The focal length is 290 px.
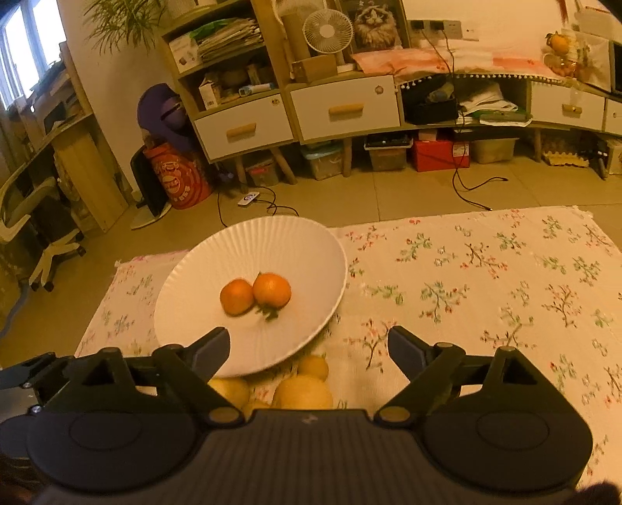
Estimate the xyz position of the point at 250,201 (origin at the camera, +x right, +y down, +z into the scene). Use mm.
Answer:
(-240, -255, 1157)

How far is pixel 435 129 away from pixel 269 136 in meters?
0.634

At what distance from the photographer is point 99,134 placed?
51.77 inches

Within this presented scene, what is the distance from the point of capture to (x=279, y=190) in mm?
1171

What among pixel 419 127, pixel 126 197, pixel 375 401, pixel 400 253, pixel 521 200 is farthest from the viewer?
pixel 126 197

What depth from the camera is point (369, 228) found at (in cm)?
35.8

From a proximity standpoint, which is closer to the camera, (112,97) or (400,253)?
(400,253)

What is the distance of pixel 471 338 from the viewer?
21.6 centimetres

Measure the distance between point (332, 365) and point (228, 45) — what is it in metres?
1.017

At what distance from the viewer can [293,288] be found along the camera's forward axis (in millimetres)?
306

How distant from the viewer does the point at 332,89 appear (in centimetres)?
85.1

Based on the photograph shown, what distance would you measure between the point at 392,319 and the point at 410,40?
118.3cm

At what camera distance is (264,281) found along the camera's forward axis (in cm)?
27.9

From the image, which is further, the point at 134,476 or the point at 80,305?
the point at 80,305

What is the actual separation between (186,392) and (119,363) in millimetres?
24

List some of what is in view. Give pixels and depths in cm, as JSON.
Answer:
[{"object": "plate", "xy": [186, 310], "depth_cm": 29.7}, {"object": "floral cloth", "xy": [485, 280], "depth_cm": 25.3}]

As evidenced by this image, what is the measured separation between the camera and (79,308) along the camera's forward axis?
99.2cm

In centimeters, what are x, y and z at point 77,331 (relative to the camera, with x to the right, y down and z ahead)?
(-94.5, 27.8, 88.1)
